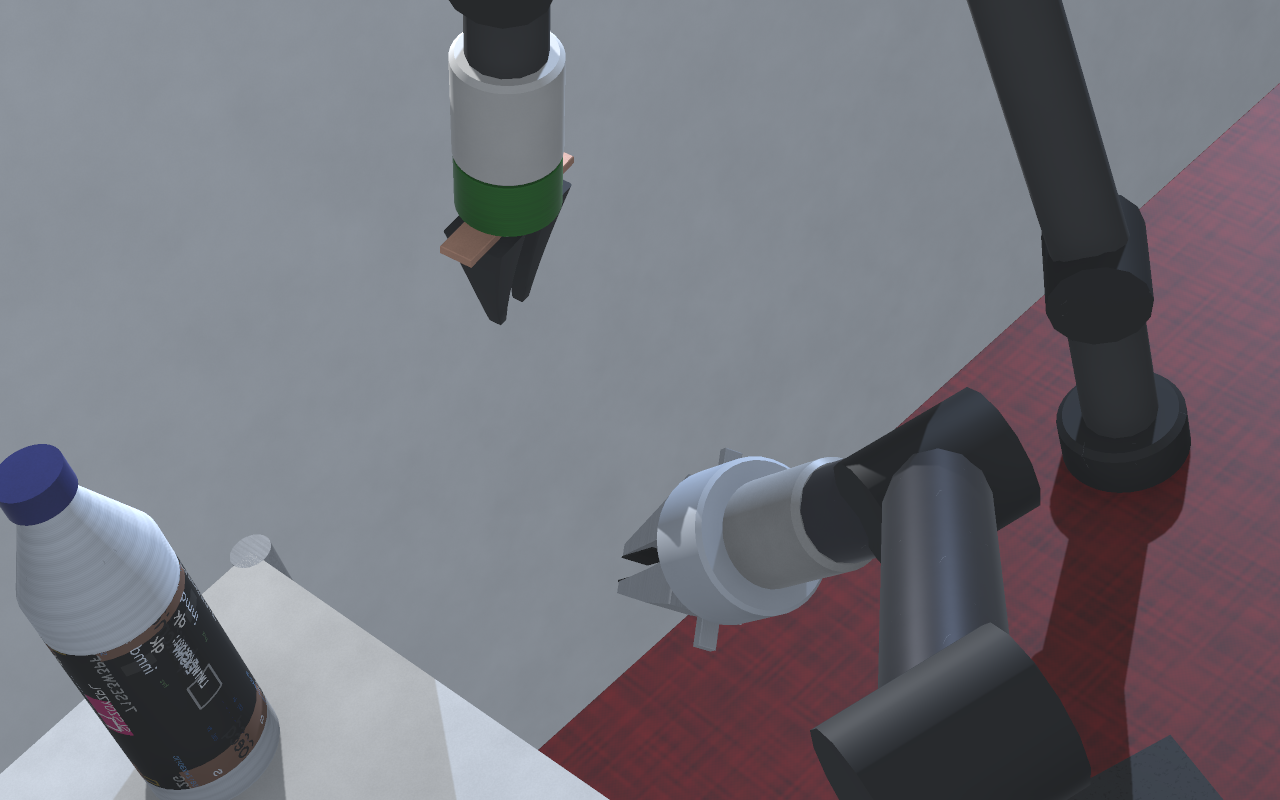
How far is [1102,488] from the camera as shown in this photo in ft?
4.411

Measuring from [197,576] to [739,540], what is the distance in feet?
1.673

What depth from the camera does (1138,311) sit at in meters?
1.243

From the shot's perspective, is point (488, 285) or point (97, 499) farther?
point (488, 285)

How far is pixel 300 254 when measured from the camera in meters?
1.396

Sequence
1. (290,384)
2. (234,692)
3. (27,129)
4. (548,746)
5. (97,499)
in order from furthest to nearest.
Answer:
(290,384), (548,746), (27,129), (234,692), (97,499)

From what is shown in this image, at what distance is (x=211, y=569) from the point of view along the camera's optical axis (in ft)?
4.772

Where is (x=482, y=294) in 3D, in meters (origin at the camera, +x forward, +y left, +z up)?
(1.289, 0.091, 0.061)

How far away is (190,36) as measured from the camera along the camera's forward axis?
1279 mm

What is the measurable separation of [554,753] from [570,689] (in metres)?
0.426

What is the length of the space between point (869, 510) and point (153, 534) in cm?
30.5

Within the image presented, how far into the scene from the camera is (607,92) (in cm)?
151.2

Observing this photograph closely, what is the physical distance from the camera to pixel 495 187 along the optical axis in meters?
1.214

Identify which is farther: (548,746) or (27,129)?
(548,746)

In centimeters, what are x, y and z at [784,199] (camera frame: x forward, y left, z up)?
(167.7, -10.8, 15.0)

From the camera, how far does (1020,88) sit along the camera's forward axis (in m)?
1.152

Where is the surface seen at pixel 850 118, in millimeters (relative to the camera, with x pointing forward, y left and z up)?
(1688, -159, 213)

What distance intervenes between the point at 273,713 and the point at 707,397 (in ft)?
2.585

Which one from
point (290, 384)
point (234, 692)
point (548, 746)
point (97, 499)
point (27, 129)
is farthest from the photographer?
point (290, 384)

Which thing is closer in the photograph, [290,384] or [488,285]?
[488,285]

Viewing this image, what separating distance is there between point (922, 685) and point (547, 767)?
0.245 m

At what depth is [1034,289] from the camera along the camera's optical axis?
194.2 cm

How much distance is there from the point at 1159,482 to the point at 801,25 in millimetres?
463
